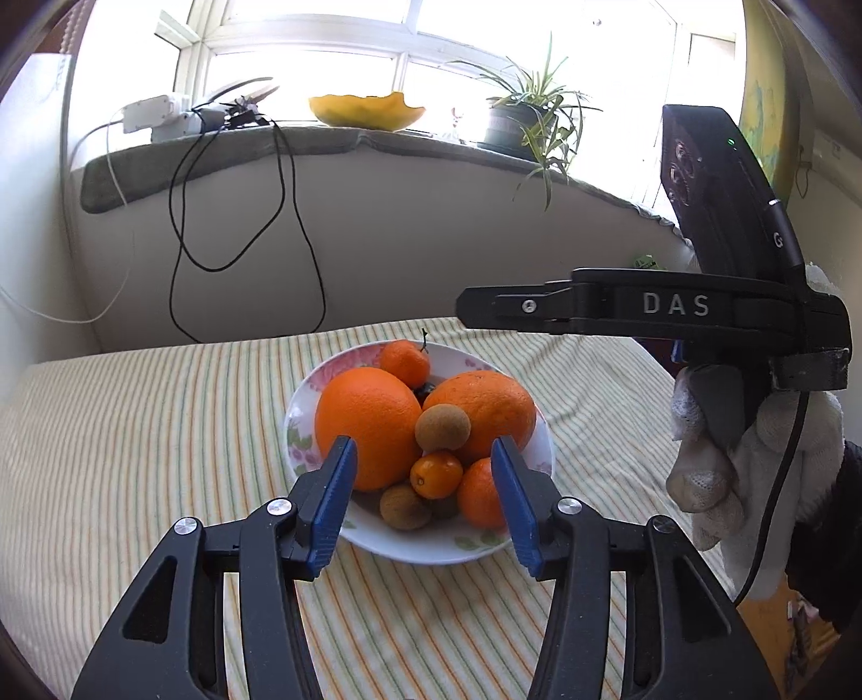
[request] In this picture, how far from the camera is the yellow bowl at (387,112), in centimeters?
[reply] 37 centimeters
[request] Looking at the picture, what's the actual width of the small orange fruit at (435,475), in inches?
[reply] 1 inch
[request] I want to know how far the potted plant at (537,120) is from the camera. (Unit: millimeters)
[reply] 394 millimeters
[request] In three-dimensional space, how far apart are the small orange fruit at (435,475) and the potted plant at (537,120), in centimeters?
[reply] 52 centimeters
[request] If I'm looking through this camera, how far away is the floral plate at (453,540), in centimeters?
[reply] 15 centimeters
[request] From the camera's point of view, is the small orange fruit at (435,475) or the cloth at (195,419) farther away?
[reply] the cloth
